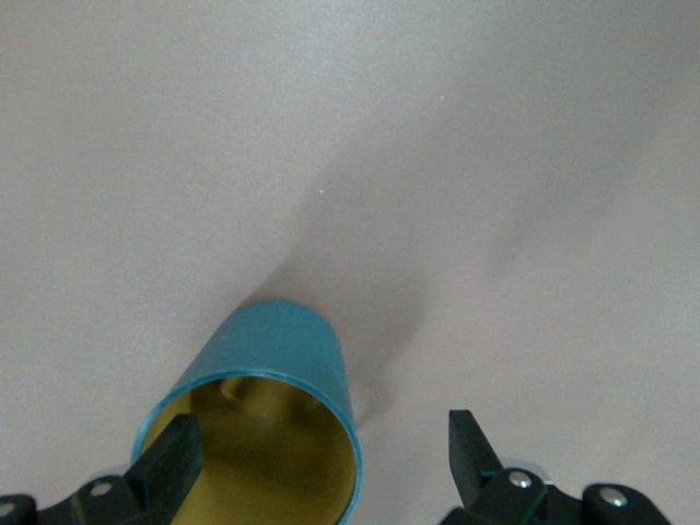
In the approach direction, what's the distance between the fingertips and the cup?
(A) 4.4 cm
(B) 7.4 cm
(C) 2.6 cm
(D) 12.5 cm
B
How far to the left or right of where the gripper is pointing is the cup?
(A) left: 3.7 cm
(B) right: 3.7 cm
A
